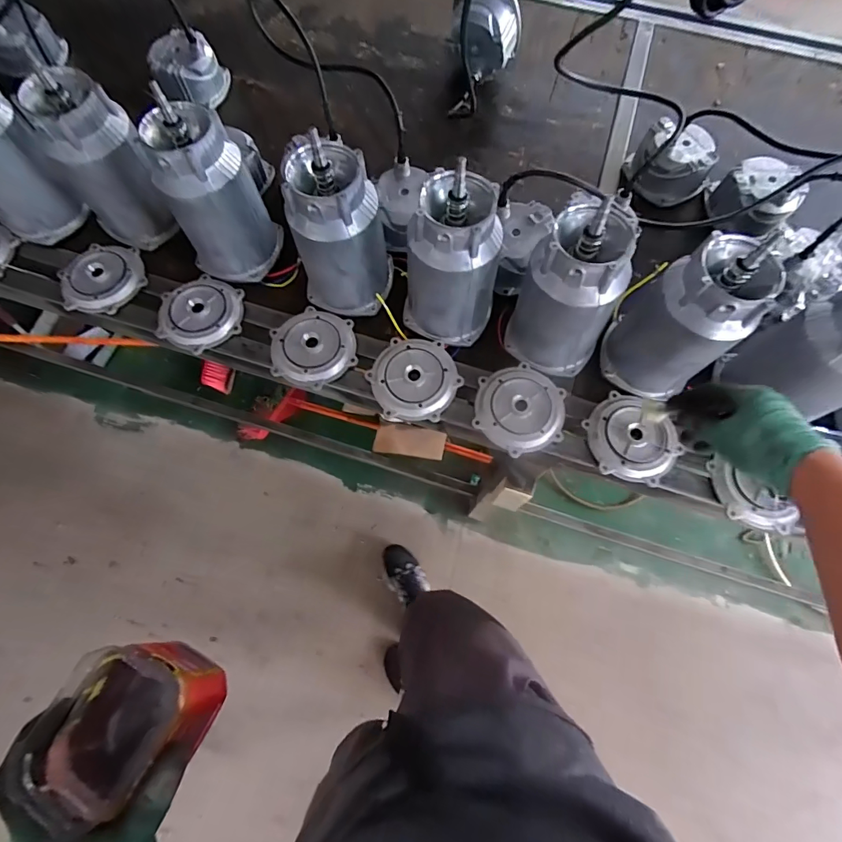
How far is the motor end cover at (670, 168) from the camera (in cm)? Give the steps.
Endpoints: (699, 126), (644, 200)
Physical span ≈ 16.2 cm
Apparent span = √((699 - 644)² + (200 - 126)²) = 92 px
Focal length ≈ 440 px
Distance from the camera = focal length · physical span / apparent span = 440 · 16.2 / 92 = 77.5 cm
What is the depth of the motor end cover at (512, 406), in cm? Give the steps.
Endpoints: (473, 411), (565, 411)
Physical span ≈ 13.2 cm
Apparent span = 565 - 473 = 92 px
Distance from the camera = focal length · physical span / apparent span = 440 · 13.2 / 92 = 63.1 cm
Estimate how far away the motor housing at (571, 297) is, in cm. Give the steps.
Endpoints: (613, 198), (528, 366)
Physical span ≈ 24.8 cm
Apparent span = √((613 - 528)² + (366 - 198)²) = 188 px
Distance from the camera = focal length · physical span / apparent span = 440 · 24.8 / 188 = 58.0 cm
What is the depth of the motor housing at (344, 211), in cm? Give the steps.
Endpoints: (313, 127), (354, 318)
Physical span ≈ 27.0 cm
Apparent span = √((354 - 313)² + (318 - 127)²) = 195 px
Distance from the camera = focal length · physical span / apparent span = 440 · 27.0 / 195 = 60.9 cm
